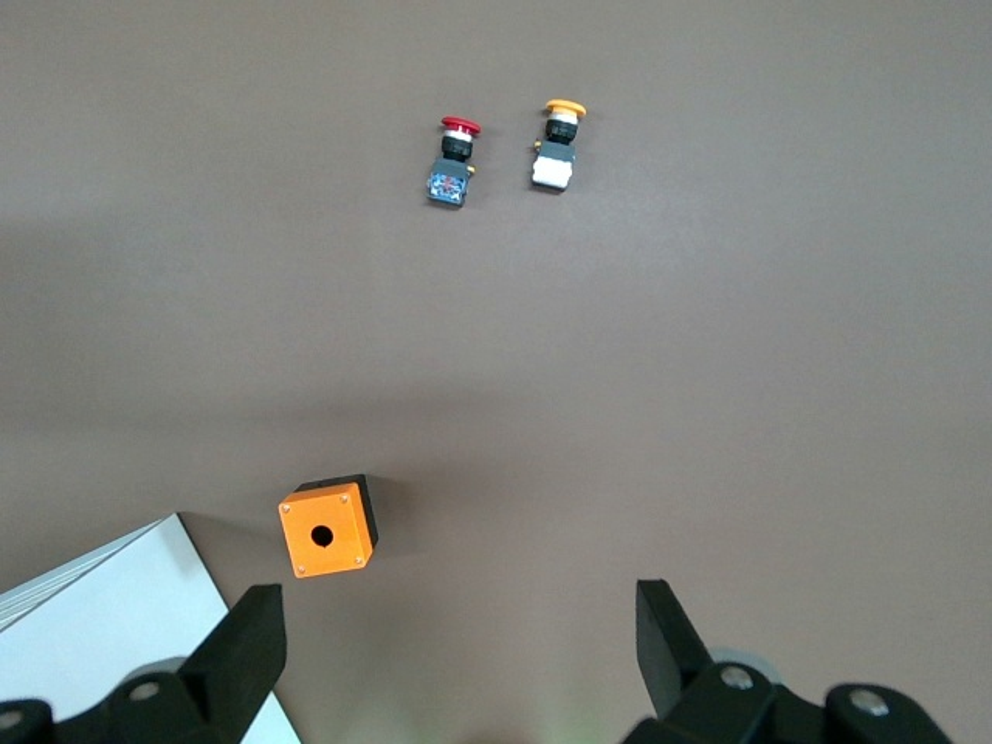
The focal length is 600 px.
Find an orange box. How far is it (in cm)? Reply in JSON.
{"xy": [329, 523], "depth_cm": 58.2}
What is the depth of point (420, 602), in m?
0.659
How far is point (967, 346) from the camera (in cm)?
60.8
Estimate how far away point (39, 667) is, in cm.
42.7
